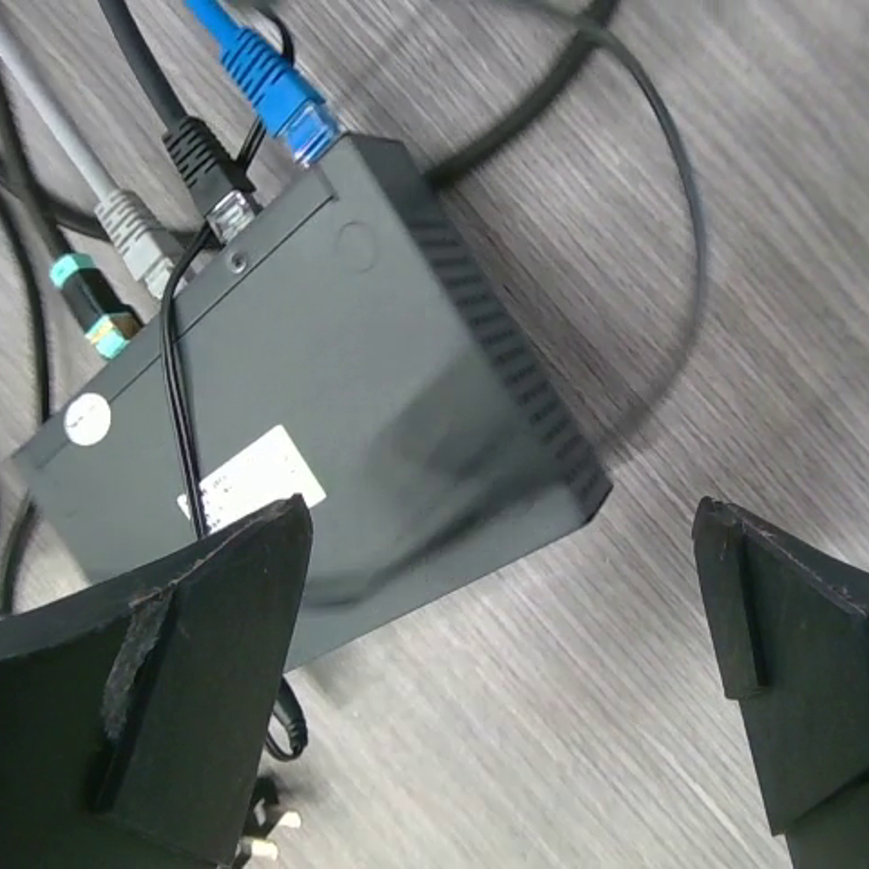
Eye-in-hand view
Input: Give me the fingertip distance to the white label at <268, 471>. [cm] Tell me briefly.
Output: My estimate: 7.0 cm.
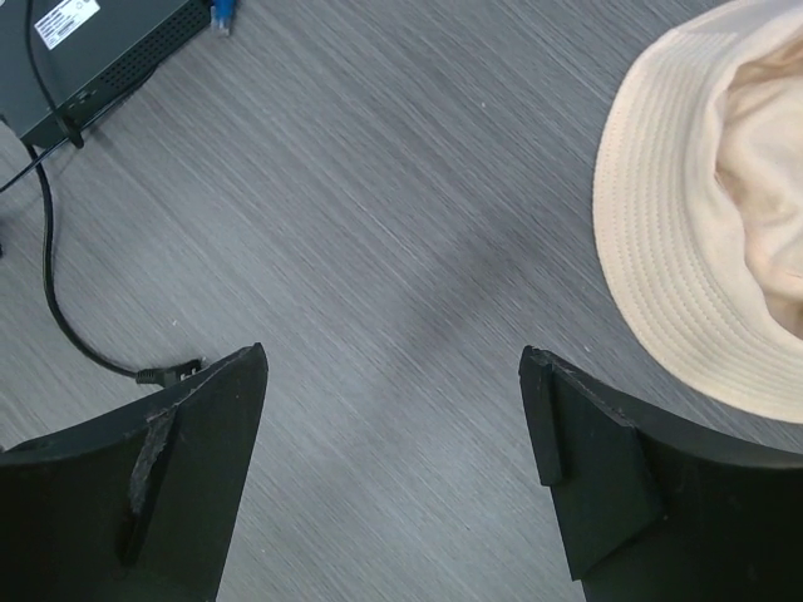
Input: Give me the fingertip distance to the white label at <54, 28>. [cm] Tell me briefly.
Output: My estimate: 35.9 cm.
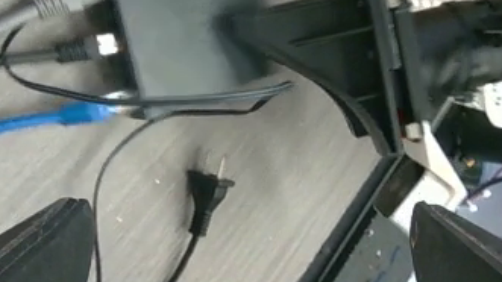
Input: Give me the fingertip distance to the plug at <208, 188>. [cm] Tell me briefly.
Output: My estimate: 24.1 cm.
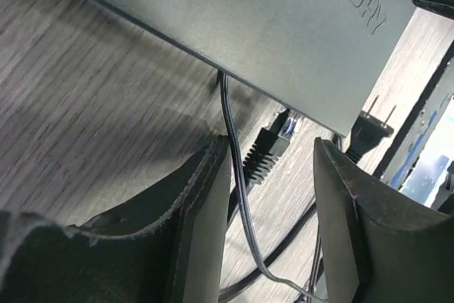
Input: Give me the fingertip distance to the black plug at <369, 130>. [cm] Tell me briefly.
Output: My estimate: 11.7 cm.
